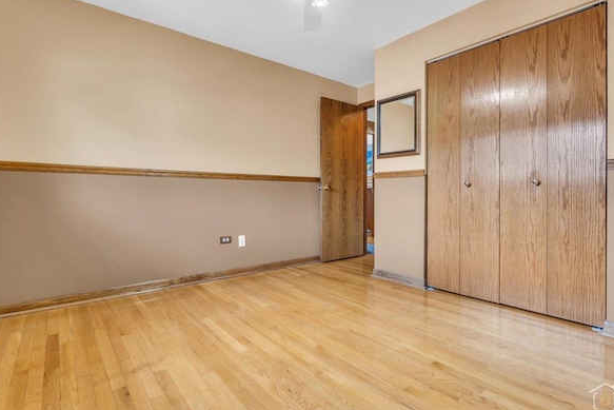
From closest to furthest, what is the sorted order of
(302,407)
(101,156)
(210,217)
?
(302,407) < (101,156) < (210,217)

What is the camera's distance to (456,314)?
6.84 feet

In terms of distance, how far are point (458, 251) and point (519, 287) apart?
49cm

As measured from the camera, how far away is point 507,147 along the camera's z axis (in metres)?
2.21

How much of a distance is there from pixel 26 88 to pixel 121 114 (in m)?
0.58

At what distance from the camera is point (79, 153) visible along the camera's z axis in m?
2.38

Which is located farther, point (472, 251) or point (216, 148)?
point (216, 148)

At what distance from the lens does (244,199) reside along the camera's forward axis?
128 inches

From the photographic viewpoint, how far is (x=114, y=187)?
8.28 ft

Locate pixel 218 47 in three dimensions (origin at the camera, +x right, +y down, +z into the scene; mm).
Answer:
(-885, -1574, 3055)

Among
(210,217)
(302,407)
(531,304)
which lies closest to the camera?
(302,407)

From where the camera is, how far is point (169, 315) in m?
2.11

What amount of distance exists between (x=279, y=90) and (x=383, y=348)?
9.53 feet

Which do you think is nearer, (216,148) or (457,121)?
(457,121)

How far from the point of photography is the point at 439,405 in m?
1.16

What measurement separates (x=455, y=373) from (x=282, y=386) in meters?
0.79

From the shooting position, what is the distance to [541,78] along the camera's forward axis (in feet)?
6.68

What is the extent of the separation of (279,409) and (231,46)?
10.4ft

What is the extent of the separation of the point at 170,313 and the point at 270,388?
3.89ft

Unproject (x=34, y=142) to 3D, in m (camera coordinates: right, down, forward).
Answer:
(-1.96, -0.45, 2.21)

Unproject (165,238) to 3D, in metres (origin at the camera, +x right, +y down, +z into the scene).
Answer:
(-1.28, 0.31, 2.77)

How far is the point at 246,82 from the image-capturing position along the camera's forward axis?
128 inches
